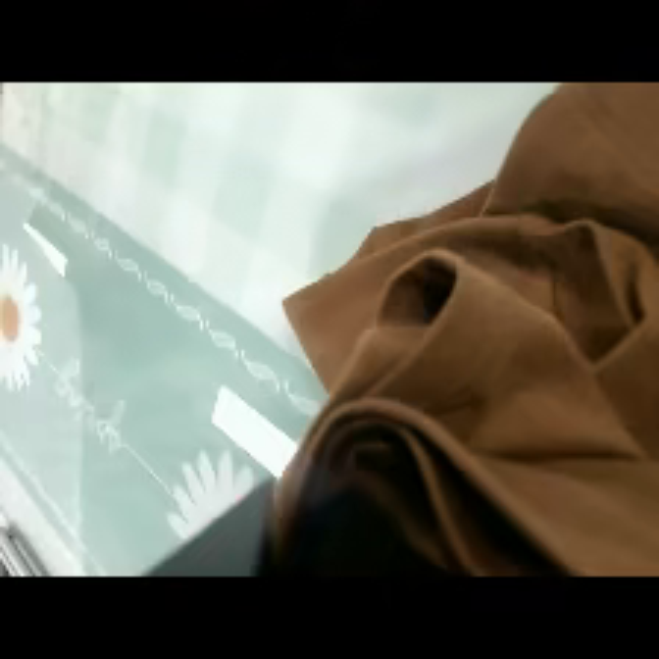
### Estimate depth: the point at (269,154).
33.0 cm.

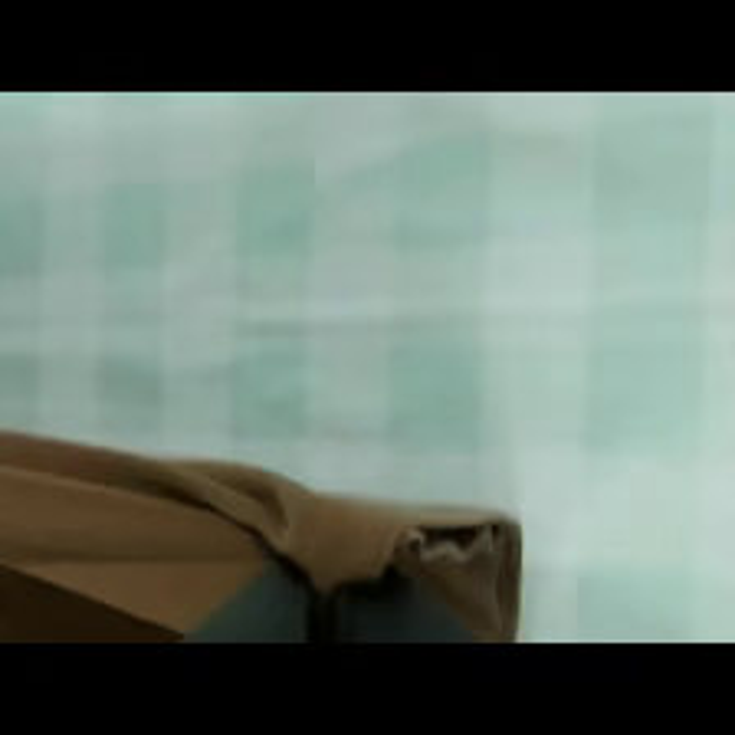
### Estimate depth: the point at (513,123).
30.4 cm.

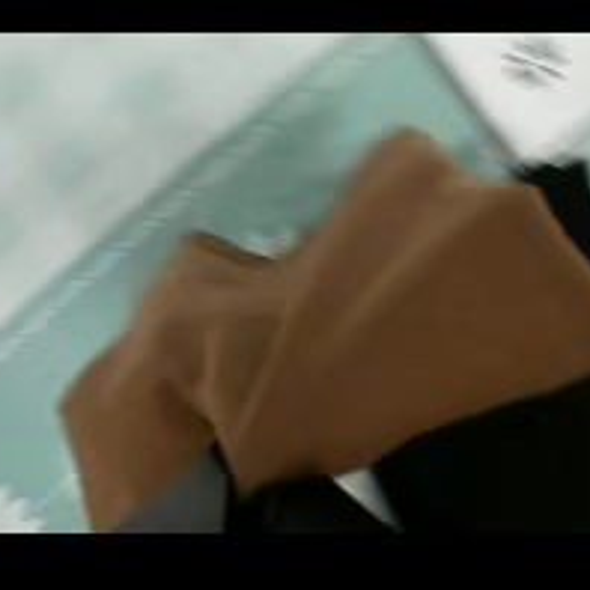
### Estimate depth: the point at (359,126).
50.8 cm.

